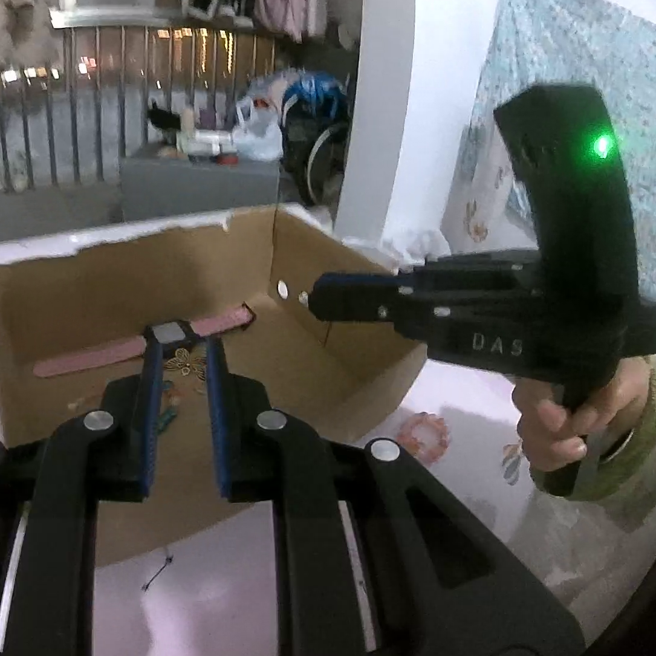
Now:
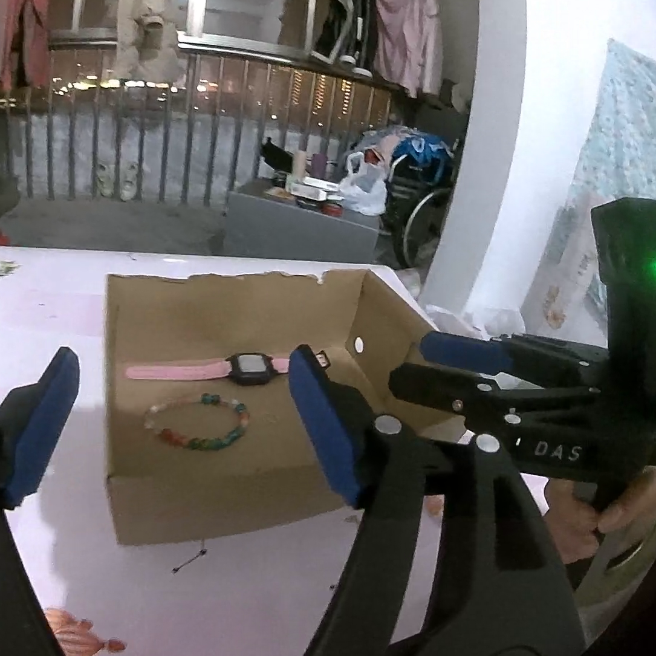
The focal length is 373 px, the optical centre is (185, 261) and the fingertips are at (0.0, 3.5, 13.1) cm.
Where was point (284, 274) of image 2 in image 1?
[184, 228]
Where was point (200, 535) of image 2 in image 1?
[161, 542]
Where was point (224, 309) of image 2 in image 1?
[124, 279]
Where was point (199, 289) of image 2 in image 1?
[91, 262]
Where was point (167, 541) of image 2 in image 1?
[127, 557]
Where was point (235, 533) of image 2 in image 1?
[198, 531]
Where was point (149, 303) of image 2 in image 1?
[39, 288]
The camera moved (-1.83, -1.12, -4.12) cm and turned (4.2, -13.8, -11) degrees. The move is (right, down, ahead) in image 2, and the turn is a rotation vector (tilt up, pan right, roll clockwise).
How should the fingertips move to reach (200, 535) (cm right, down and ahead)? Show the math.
Same point in image 1: (161, 542)
Lens distortion: too large to triangulate
Depth: about 21.1 cm
Right of the camera: about 1.0 cm
Down from the camera: about 19.4 cm
Offset = (right, down, depth) - fingertips = (1.0, 19.4, 21.1) - (0.0, 3.5, 13.1) = (1.0, 15.9, 8.0) cm
Is that point where the fingertips would close? no
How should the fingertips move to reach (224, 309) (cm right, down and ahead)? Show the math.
Same point in image 1: (124, 279)
Lens distortion: small
Without the rotation = (124, 279) rotated by (-4.2, 13.8, 11) degrees = (209, 303)
Disparity in x = 209 - 224 = -15 px
Pixels from centre = 209 - 185 = 24 px
Depth = (focal length * move right - pixels from centre * move ahead) / disparity = (373 * (-1.83) - 24 * (-4.12)) / (-15) = (-682.59 - (-98.88)) / (-15) = -583.71 / (-15) = 38.9 cm
Right of the camera = (x - centre x) * depth / focal length = (224 - 185) * 38.9 / 373 = 4.1 cm
Down from the camera = (y - centre y) * depth / focal length = (309 - 261) * 38.9 / 373 = 5.0 cm
Offset = (right, down, depth) - fingertips = (4.1, 5.0, 38.9) - (0.0, 3.5, 13.1) = (4.1, 1.5, 25.8) cm
Is that point where the fingertips would close? no
